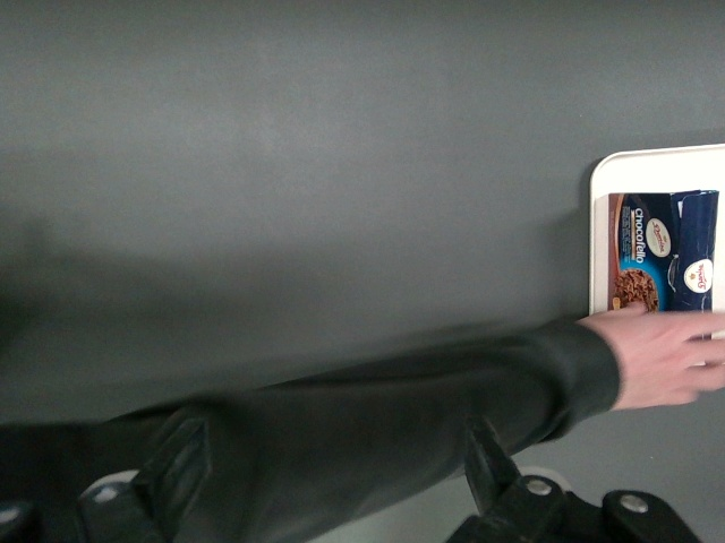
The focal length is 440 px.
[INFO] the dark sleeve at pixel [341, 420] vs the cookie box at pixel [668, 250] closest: The dark sleeve
